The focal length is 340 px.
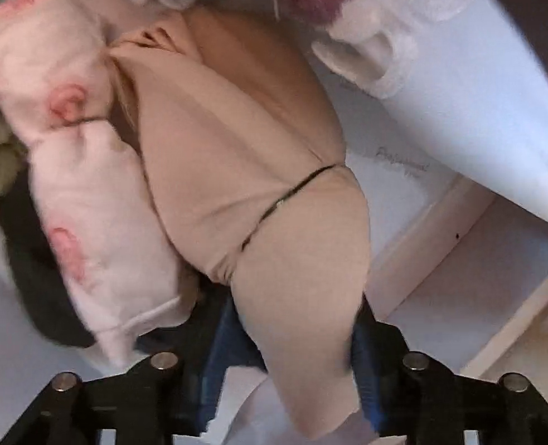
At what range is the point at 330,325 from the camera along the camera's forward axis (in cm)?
9.3

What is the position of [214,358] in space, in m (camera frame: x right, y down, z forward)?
(-0.015, 0.034, 0.080)

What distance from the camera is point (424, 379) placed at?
0.065 meters

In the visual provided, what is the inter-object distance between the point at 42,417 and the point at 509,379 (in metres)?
0.105

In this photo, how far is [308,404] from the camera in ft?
0.333

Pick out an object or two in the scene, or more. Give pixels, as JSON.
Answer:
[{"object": "black band", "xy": [294, 191]}, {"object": "pink printed roll", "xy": [68, 128]}]

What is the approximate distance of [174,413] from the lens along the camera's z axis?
2.51 inches

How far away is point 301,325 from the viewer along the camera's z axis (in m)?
0.094

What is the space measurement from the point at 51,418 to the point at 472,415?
8.8 centimetres

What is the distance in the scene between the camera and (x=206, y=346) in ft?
0.267

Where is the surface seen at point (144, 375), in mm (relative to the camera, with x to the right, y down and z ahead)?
(-30, 36, 69)

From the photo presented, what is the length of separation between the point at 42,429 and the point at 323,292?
0.262ft

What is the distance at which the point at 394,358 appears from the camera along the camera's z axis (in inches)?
3.02

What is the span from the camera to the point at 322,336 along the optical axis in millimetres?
93
